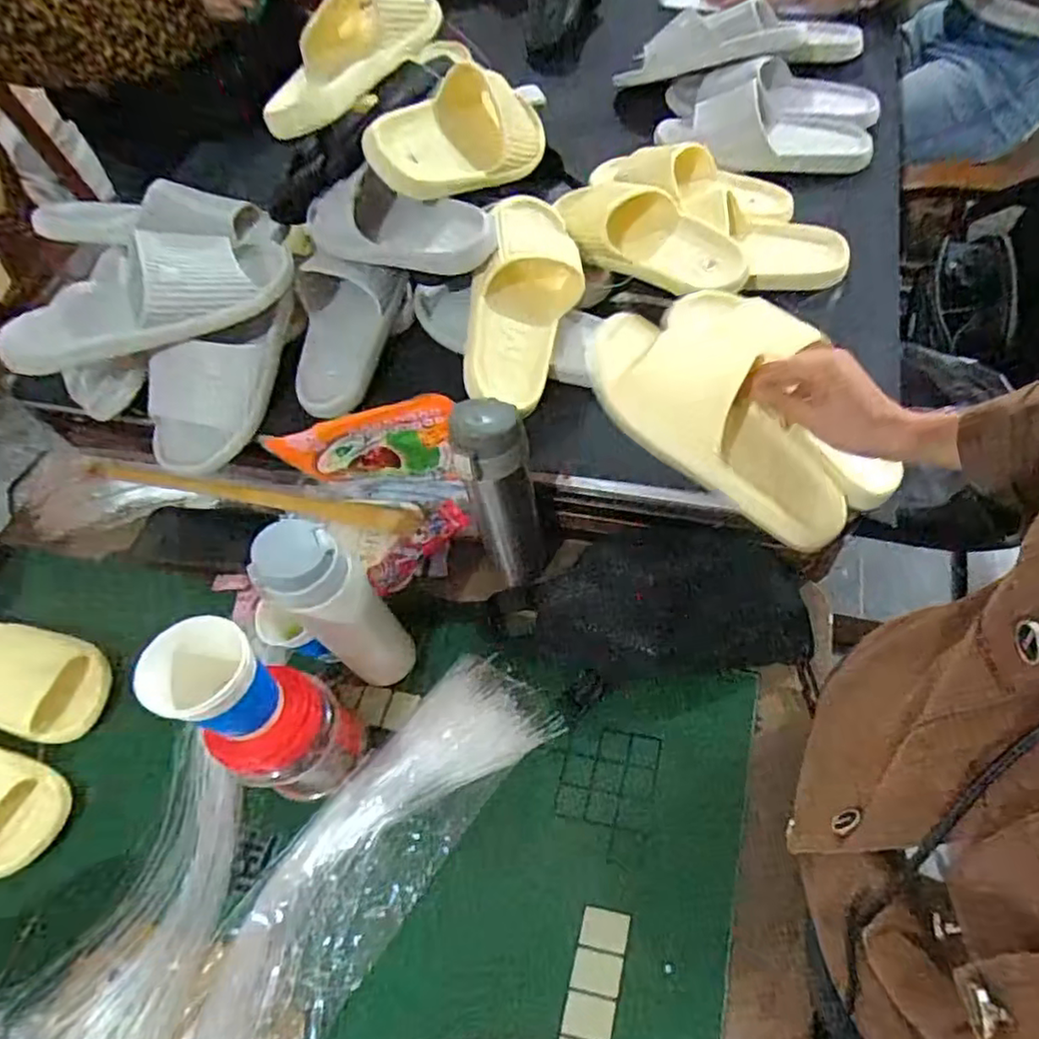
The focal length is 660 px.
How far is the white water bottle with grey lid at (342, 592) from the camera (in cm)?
59.2
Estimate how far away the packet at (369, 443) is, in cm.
60.9
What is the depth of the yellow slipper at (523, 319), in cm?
69.8
